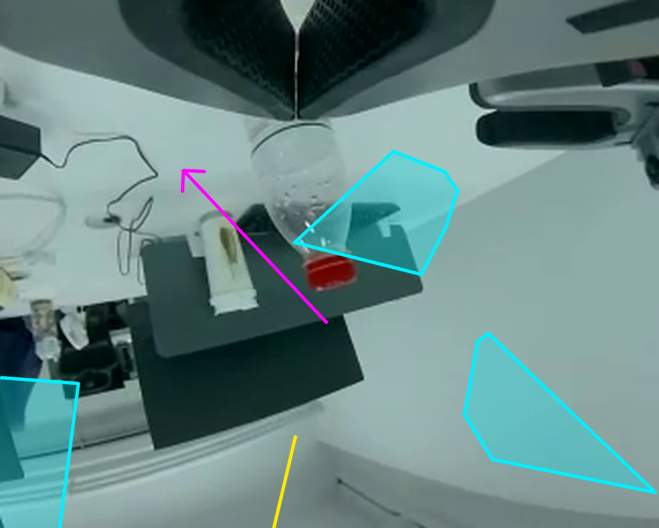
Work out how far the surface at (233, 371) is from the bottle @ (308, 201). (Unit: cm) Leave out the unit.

64.3

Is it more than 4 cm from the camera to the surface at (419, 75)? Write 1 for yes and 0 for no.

1

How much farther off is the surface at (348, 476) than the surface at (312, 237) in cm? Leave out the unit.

267.4

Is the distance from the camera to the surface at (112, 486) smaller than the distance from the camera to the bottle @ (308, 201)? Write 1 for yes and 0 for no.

0

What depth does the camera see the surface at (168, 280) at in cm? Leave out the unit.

56.0

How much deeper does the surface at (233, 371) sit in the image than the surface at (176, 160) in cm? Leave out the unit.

33.7

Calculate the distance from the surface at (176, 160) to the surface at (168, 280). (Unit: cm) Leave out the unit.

28.5

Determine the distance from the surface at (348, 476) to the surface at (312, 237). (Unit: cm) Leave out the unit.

350.8

